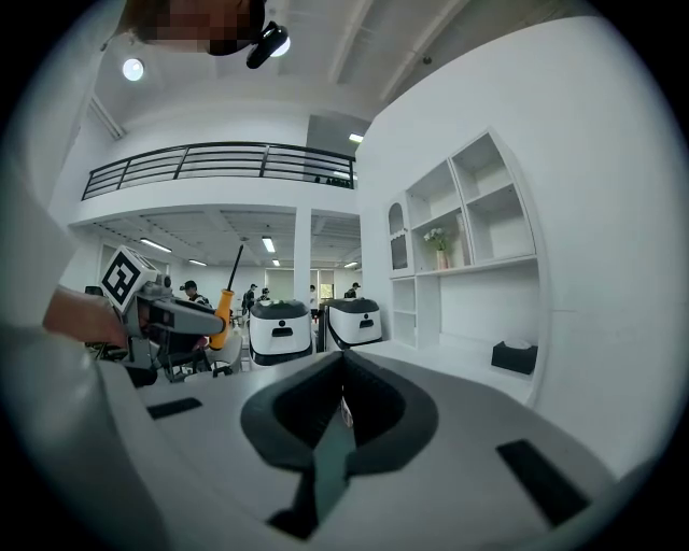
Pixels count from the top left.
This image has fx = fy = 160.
Prompt: For this image, is the camera closer to the screwdriver at pixel x=226, y=307 or not, when compared with pixel x=317, y=194?
Response: yep

Prompt: Say the depth of pixel x=357, y=253. Give it in metres. Round it. Leave out the unit.
Response: 4.7

Prompt: how far is it pixel x=447, y=333 to the screwdriver at pixel x=226, y=307
Give it in metres. Round it. Leave out the unit.
Response: 1.3

Prompt: I'd like the distance from the camera to pixel x=447, y=333. Give it in metres. Round it. Leave out the unit.
Response: 1.0

Prompt: For this image, determine the depth of pixel x=445, y=264. Give it in metres. Round it. Leave out the unit.
Response: 0.9

Prompt: Is it pixel x=259, y=281 or pixel x=419, y=284 that's farther from the camera?
Response: pixel x=259, y=281

Prompt: How far is it from pixel x=317, y=194 over to pixel x=357, y=253? Give it in metres. Round it. Leave out the unit.
Response: 2.6

Prompt: Can you tell how far pixel x=218, y=258 is from the camera? Give it in metres. Round it. Leave out the unit.
Response: 4.8

